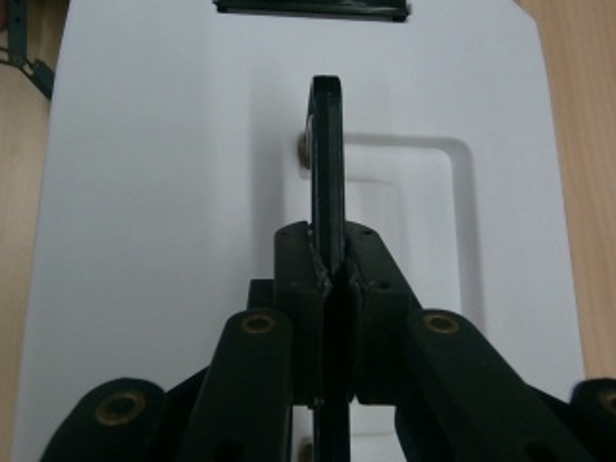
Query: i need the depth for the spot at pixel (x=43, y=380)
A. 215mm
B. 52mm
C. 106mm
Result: C
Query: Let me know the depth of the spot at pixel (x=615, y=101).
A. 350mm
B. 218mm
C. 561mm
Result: A
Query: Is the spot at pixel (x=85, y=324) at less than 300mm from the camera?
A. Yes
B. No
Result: A
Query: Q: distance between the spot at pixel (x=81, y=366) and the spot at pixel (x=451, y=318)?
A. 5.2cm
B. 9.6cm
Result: B
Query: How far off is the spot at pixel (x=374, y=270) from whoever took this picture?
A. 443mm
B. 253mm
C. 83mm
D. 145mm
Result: C
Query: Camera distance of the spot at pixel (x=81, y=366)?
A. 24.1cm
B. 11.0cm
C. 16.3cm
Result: B
